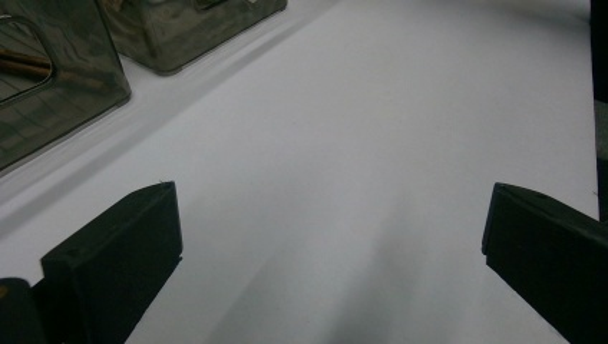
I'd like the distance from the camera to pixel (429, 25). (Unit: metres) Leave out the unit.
0.296
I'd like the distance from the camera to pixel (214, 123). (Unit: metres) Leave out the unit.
0.187
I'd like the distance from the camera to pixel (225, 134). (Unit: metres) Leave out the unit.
0.183
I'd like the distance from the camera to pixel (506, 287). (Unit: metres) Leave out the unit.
0.141
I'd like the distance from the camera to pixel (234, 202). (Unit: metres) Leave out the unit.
0.155
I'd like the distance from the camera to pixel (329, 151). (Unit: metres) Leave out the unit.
0.182
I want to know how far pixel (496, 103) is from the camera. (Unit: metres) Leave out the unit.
0.228
